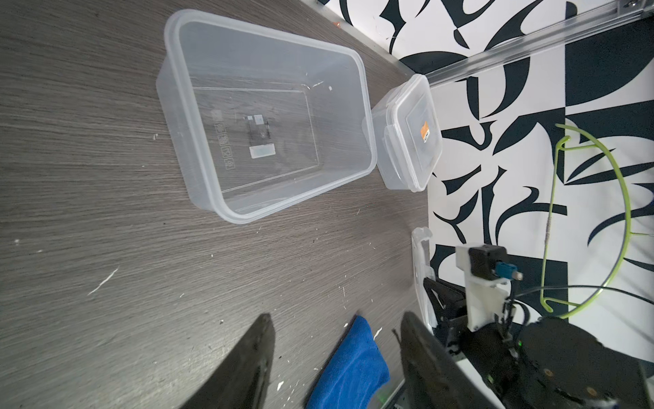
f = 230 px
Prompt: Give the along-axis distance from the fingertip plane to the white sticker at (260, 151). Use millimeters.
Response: ~226 mm.

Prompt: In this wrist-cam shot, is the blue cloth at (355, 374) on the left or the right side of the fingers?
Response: Right.

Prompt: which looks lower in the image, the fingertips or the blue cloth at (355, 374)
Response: The blue cloth at (355, 374).

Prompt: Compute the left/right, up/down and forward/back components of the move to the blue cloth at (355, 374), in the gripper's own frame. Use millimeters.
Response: Right by 40 mm, down by 352 mm and forward by 164 mm.

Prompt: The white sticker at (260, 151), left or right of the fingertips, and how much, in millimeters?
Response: Left by 93 mm.

